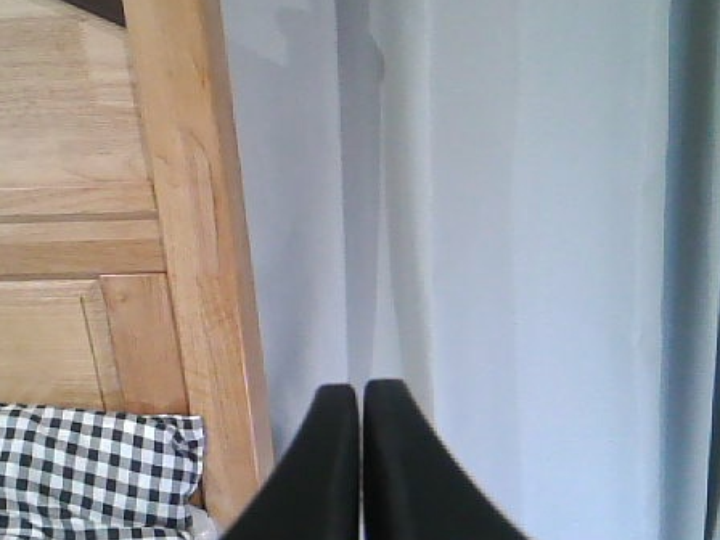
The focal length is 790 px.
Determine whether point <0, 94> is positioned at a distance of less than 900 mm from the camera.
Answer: Yes.
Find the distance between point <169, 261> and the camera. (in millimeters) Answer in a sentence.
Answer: It's 697 mm away.
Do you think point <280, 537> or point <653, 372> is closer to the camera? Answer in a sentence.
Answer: The closer one is point <280, 537>.
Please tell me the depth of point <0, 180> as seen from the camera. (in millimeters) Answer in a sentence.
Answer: It's about 689 mm away.
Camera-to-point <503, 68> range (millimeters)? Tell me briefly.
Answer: About 730 mm from the camera.
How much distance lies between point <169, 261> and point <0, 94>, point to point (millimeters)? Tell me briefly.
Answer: Around 194 mm, point to point.
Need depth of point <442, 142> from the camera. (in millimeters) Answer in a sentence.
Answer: The depth is 717 mm.
